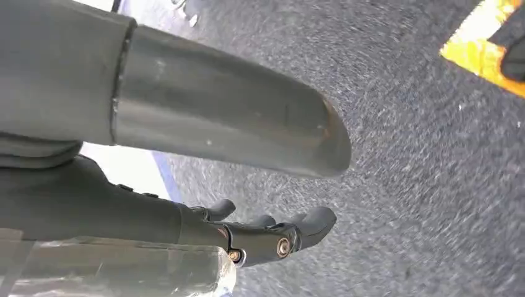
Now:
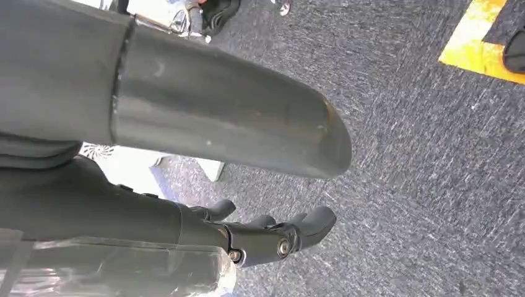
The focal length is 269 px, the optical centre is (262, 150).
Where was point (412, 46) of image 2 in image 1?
[417, 33]
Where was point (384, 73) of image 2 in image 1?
[383, 57]
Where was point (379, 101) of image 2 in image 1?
[372, 85]
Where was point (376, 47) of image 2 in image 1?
[382, 28]
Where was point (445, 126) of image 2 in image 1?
[429, 121]
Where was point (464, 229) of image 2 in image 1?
[422, 222]
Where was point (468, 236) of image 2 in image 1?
[424, 228]
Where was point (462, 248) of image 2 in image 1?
[416, 239]
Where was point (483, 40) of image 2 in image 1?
[488, 40]
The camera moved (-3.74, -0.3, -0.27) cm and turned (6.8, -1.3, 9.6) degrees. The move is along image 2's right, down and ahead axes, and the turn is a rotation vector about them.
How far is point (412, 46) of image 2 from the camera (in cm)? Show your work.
In image 1: (417, 33)
Lens distortion: small
Corrected for the turn = (417, 33) rotated by (-6.8, 1.3, -9.6) degrees = (399, 45)
Disparity in x = 399 - 412 = -13 px
Pixels from centre = 399 - 262 = 137 px
Depth = (focal length * move right - pixels from centre * move ahead) / disparity = (269 * (-3.74) - 137 * (-0.27)) / (-13) = (-1006.06 - (-36.99)) / (-13) = -969.07 / (-13) = 74.5 cm
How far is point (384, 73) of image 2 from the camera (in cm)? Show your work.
In image 1: (383, 57)
Lens distortion: small
Corrected for the turn = (383, 57) rotated by (-6.8, 1.3, -9.6) degrees = (372, 72)
Disparity in x = 372 - 384 = -12 px
Pixels from centre = 372 - 262 = 110 px
Depth = (focal length * move right - pixels from centre * move ahead) / disparity = (269 * (-3.74) - 110 * (-0.27)) / (-12) = (-1006.06 - (-29.7)) / (-12) = -976.36 / (-12) = 81.4 cm
